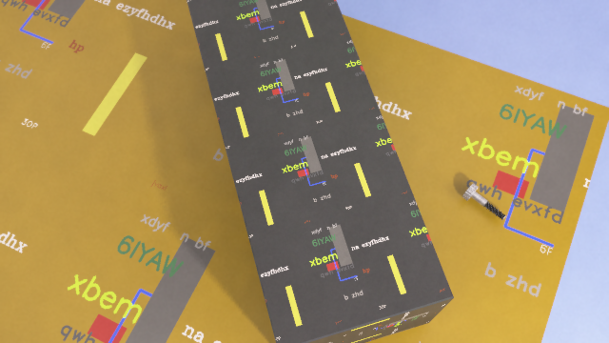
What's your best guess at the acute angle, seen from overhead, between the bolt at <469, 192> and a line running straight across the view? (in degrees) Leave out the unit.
43

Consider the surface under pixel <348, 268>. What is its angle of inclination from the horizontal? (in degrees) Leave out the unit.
0

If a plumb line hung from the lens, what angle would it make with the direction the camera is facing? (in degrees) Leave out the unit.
24

